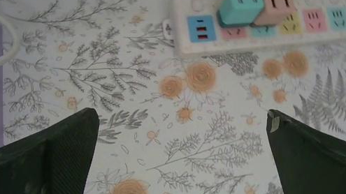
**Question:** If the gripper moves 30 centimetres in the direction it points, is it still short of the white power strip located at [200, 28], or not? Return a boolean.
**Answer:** False

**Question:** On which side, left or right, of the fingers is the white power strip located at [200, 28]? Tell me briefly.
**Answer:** From what I can see, right.

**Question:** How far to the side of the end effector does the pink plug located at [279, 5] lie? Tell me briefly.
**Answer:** Around 11.3 centimetres right.

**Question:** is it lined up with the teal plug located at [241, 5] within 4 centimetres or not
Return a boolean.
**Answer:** False

